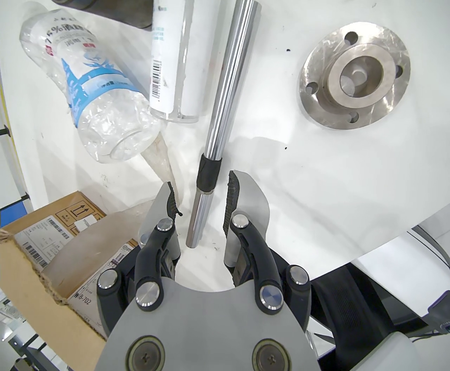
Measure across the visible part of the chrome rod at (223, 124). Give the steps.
True size: about 1.7 cm
Endpoints: (210, 121), (231, 126)
Apparent size = sqrt((231 - 210)^2 + (126 - 121)^2) = 22 px
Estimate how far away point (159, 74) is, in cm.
10.9
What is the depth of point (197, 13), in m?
0.095
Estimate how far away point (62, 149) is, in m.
0.275
